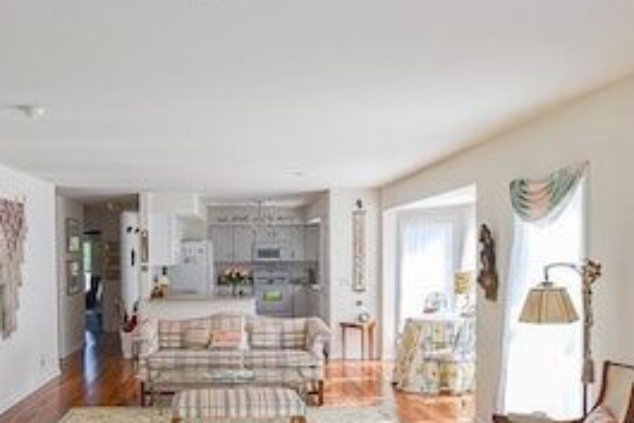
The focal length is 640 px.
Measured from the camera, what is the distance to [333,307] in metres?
9.34

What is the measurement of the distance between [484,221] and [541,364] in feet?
4.61

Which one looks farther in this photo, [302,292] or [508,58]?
[302,292]

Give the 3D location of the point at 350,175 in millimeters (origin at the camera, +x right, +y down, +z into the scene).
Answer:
(322, -401, 8061)

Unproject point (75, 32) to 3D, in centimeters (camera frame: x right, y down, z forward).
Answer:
(-101, -73, 258)

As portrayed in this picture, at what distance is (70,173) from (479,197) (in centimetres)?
431

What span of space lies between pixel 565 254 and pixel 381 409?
8.08ft

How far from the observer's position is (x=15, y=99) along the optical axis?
3.56m

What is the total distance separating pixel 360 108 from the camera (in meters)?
4.28

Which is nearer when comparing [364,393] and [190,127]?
[190,127]

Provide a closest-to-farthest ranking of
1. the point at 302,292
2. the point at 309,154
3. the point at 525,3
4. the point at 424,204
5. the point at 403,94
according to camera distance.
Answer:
the point at 525,3
the point at 403,94
the point at 309,154
the point at 424,204
the point at 302,292

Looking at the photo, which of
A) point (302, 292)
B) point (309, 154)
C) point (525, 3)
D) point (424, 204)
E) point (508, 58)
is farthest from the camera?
point (302, 292)

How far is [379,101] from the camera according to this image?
410 cm

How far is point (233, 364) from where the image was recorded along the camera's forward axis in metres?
6.43

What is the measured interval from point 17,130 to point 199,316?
3622mm

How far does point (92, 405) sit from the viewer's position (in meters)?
6.17

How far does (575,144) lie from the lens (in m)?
4.41

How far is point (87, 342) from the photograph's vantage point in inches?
399

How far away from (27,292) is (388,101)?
4723mm

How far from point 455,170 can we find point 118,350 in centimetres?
598

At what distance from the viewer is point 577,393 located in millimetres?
4634

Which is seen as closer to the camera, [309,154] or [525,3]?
[525,3]

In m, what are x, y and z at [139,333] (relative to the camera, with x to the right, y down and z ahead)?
(-1.89, 1.29, 6.45)
